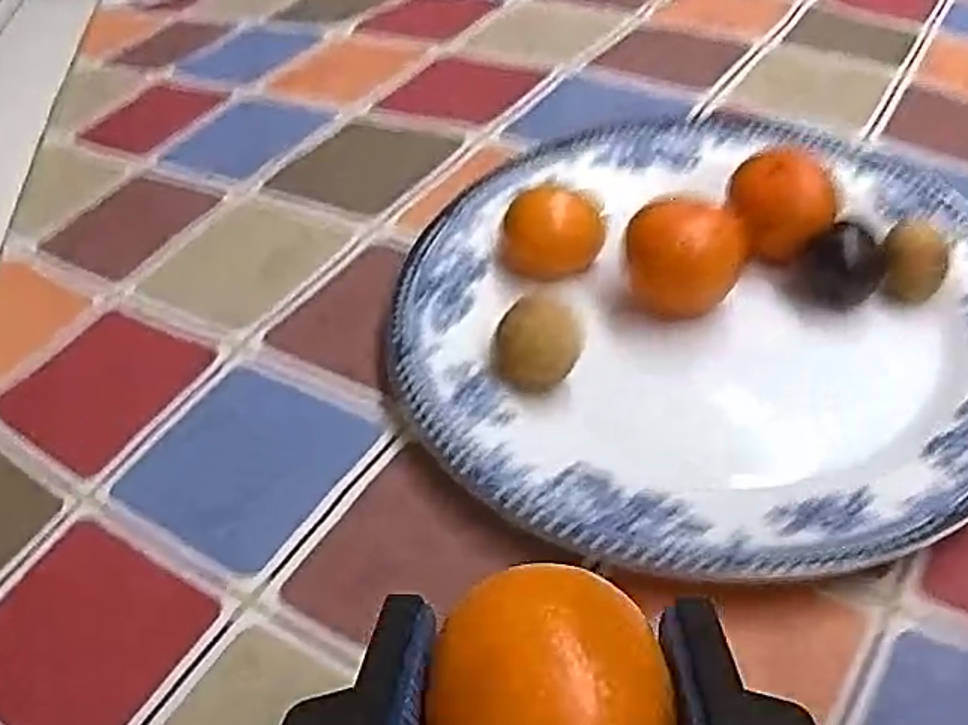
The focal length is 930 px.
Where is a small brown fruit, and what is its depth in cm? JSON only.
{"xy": [536, 341], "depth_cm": 27.2}
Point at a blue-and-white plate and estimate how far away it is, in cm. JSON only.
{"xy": [769, 436], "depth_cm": 26.6}
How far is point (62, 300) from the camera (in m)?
0.34
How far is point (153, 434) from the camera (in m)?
0.28
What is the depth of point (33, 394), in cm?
30.2
